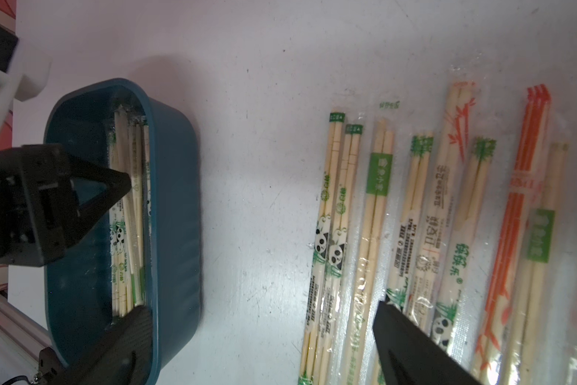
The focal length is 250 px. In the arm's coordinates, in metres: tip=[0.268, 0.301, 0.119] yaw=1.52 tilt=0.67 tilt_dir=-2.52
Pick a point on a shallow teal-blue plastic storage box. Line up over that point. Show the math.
Shallow teal-blue plastic storage box: at (79, 315)
Spot straight below the gripper: (330, 255)
Offset right in the picture ≈ -0.269 m
Offset up in the picture ≈ -0.086 m
Picture right, in the arm's axes = (cos(yaw), sin(yaw)) = (cos(1.52), sin(1.52)) = (0.051, 0.999)
Picture up, in the arm's axes = (-sin(yaw), cos(yaw)) = (-0.999, 0.051)
Move = offset right × picture right + offset up × picture up = -0.269 × (0.051, 0.999) + (-0.086) × (-0.999, 0.051) = (0.072, -0.273) m
New position = tip + move = (0.268, 0.301) + (0.072, -0.273) = (0.340, 0.028) m
Distance to move = √(0.072² + (-0.273)²) = 0.282 m
Already lined up (within 0.02 m)? 0.282 ≥ 0.02, so no
